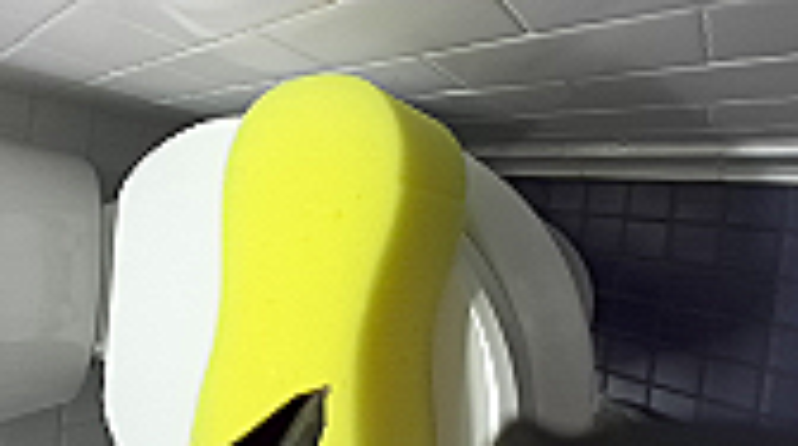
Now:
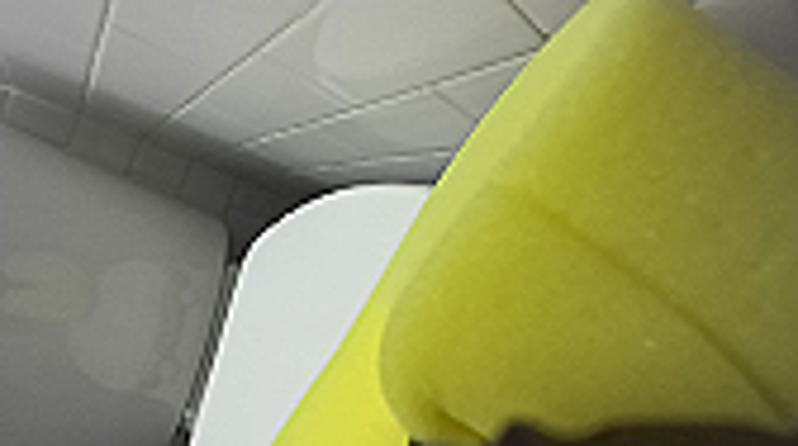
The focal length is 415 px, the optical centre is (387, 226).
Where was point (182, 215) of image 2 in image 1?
[40, 162]
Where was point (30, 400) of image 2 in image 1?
out of view
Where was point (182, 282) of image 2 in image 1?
[60, 228]
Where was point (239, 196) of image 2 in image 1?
[101, 132]
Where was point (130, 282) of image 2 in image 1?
[0, 237]
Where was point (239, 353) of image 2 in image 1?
[136, 283]
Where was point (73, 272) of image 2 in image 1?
out of view
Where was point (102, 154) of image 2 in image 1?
out of view
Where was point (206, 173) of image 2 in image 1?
[54, 110]
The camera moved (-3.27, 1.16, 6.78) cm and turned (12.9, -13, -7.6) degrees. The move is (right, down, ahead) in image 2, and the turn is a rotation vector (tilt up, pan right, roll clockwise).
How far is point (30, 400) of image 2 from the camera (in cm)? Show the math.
Match in image 1: out of view, so can't triangulate
Depth by eye ≈ 43.7 cm
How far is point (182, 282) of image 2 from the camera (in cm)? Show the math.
Match in image 1: (60, 228)
Lens distortion: small
Corrected for the turn = (60, 228) rotated by (-12.9, 13, 7.6) degrees = (184, 284)
Shift in x = 184 - 182 = 2 px, too small to triangulate
Depth by eye ≈ 49.1 cm
